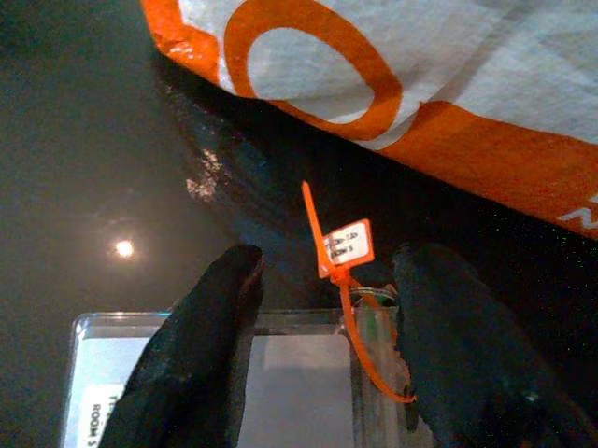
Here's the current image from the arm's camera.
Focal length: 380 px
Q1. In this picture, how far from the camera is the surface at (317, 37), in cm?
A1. 10.0 centimeters

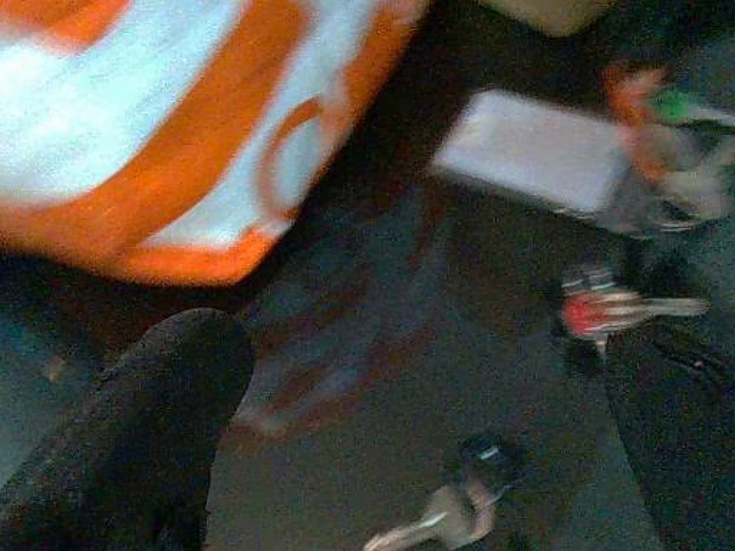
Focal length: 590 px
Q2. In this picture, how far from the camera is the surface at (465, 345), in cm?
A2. 25.0 centimeters

